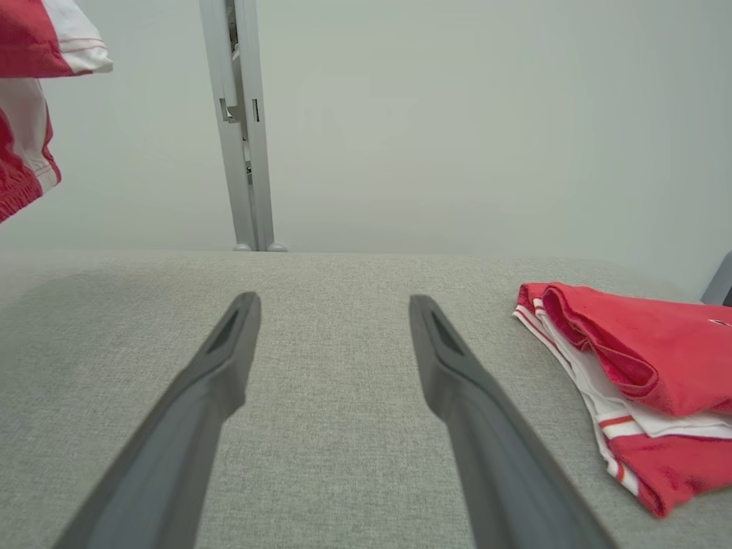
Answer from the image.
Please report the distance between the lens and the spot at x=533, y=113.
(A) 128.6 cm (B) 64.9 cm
B
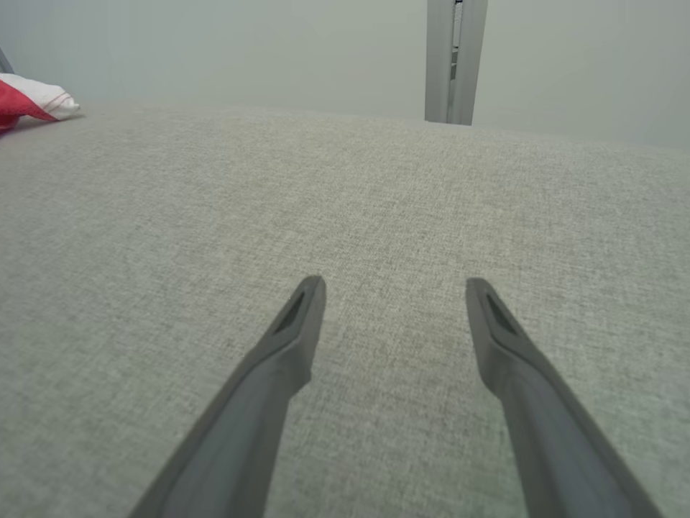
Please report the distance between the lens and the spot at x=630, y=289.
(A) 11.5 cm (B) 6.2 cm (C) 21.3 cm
A
